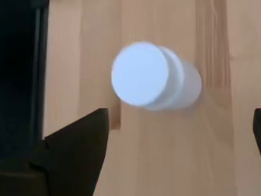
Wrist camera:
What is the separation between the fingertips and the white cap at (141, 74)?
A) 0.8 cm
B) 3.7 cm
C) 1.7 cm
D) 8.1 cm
B)

